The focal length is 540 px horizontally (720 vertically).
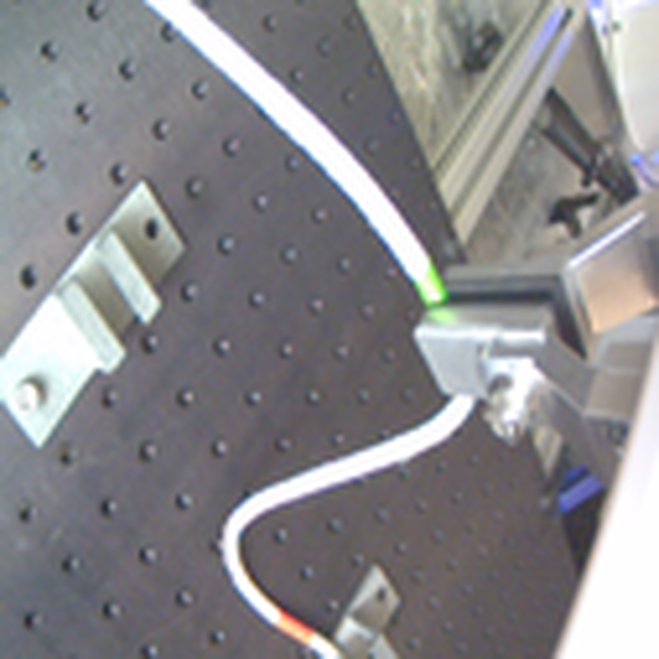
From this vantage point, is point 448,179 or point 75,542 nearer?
point 75,542

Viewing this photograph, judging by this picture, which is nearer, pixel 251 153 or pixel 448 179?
pixel 251 153

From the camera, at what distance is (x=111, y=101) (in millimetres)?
212

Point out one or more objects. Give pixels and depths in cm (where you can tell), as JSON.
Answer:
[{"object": "empty fixture", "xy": [80, 319], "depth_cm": 18.1}, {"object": "cable", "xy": [313, 153]}]

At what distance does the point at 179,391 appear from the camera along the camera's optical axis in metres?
0.234

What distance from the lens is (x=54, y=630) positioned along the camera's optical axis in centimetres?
19.8

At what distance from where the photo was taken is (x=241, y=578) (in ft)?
0.811

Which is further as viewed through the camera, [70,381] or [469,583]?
[469,583]

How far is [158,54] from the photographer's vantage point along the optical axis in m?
0.224

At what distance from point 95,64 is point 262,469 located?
16.0 centimetres

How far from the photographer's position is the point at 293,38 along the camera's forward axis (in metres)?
0.269

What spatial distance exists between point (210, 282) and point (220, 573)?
104 millimetres

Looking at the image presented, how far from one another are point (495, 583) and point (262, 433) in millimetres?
235

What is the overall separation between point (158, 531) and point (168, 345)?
6.3 centimetres

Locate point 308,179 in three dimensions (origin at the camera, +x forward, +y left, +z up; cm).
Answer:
(27.7, 1.1, 5.8)

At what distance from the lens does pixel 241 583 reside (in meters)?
0.248

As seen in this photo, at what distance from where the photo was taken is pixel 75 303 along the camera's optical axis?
0.589 feet

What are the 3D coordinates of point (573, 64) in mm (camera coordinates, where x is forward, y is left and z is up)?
(585, -294, 239)
